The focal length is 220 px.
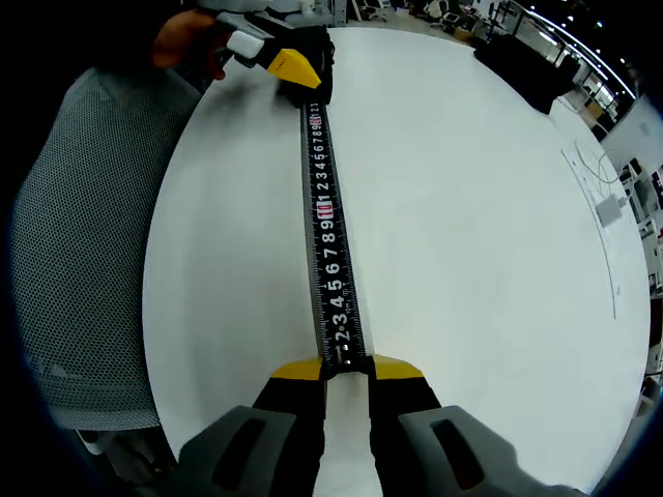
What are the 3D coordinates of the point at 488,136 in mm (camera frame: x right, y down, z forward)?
(174, -140, 188)

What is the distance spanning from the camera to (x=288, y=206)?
0.16 meters

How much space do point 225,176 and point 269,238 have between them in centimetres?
8.1

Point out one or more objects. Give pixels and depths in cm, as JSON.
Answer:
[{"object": "blade", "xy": [329, 238], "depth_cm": 13.4}]

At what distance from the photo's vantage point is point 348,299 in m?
0.12

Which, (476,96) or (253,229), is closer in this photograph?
(253,229)

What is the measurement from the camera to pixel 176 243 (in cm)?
14.9

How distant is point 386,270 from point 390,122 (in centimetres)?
14.8

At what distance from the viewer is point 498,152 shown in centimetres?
18.0

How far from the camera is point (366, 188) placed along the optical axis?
0.16 metres

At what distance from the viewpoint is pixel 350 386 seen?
0.391ft

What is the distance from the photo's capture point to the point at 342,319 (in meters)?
0.12

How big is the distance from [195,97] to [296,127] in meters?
0.23

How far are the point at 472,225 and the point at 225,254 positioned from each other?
19.2 centimetres

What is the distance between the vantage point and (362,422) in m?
0.11

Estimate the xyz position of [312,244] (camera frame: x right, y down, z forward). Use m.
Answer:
(-0.017, -0.006, 0.134)

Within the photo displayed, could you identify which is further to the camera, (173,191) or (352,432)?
(173,191)

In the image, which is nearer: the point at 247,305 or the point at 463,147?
the point at 247,305
